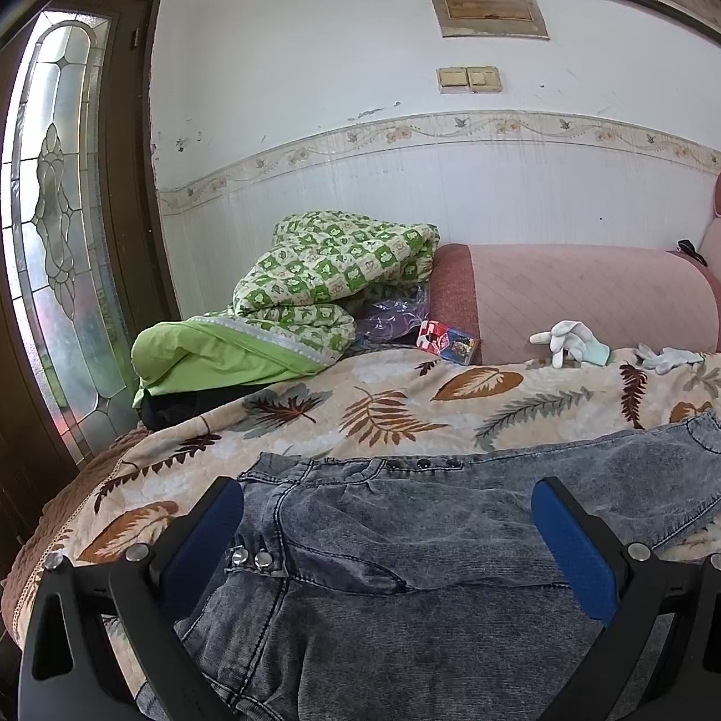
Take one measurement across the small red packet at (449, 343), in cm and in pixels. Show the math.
Real size ~ 12.0 cm
Endpoints: (420, 331), (474, 355)
Size in pixels = sqrt((474 - 420)**2 + (355 - 331)**2) = 59 px
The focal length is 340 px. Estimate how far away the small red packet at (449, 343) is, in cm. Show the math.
Depth = focal length * real size / size in pixels = 340 * 12.0 / 59 = 69.2 cm
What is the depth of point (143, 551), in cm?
6.2
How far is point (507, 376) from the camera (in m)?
0.571
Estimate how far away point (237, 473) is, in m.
0.400
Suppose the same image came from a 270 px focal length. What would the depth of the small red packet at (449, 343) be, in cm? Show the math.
Depth = focal length * real size / size in pixels = 270 * 12.0 / 59 = 54.9 cm
